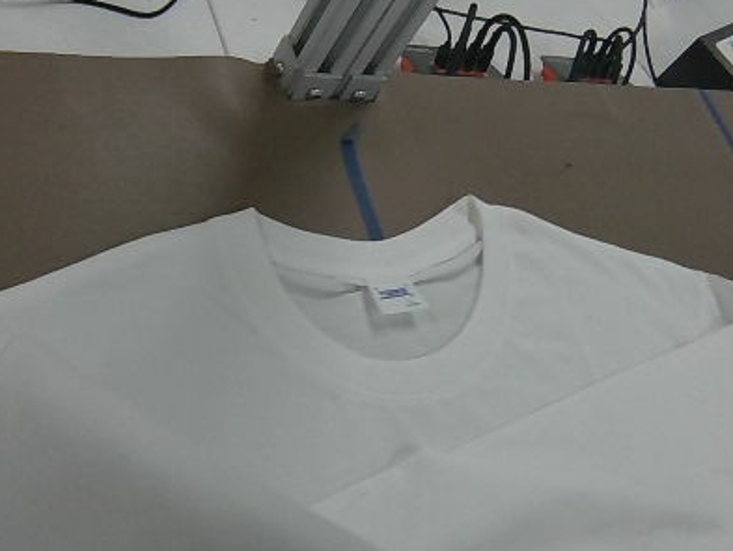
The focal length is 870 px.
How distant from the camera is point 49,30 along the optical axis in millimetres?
603

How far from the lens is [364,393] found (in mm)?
441

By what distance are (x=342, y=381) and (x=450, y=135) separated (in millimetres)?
214

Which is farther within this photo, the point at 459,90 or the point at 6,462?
the point at 459,90

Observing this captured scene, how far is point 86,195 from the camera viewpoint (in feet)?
1.397

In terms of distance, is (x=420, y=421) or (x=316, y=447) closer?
(x=316, y=447)

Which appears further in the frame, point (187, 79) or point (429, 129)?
point (429, 129)

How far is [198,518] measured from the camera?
0.250 metres

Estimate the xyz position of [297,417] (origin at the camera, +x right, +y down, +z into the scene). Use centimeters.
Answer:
(-3.3, 6.7, 41.6)

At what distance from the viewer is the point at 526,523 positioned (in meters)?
0.441

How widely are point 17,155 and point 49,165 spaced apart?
0.049 ft

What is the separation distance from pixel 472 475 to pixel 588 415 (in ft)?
0.321

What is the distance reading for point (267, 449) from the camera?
15.79 inches

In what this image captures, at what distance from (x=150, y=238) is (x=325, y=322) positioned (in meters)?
0.098

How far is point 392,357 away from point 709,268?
0.302 m

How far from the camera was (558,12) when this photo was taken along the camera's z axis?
92.5cm

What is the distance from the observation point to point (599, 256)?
1.911 ft

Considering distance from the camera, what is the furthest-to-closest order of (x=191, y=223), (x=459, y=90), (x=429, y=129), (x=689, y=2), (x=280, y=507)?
(x=689, y=2)
(x=459, y=90)
(x=429, y=129)
(x=191, y=223)
(x=280, y=507)

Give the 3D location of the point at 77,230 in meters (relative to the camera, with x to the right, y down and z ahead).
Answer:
(-0.137, -0.021, 0.414)

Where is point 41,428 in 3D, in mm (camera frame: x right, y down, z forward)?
(-103, 49, 280)

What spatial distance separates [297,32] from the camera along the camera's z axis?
49.9 centimetres

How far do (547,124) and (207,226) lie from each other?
0.300 metres

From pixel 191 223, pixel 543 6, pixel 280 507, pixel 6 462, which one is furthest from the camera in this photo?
pixel 543 6
